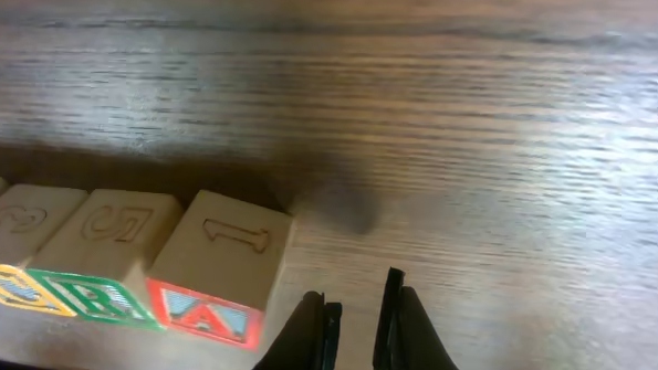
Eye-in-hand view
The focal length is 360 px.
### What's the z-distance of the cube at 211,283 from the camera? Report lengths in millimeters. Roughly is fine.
roughly 90 millimeters

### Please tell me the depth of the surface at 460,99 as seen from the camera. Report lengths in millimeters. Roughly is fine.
roughly 72 millimeters

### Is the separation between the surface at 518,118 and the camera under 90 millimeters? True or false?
true

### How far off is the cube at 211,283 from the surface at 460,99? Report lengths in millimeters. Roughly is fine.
roughly 72 millimeters

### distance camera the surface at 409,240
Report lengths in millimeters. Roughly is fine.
roughly 106 millimeters

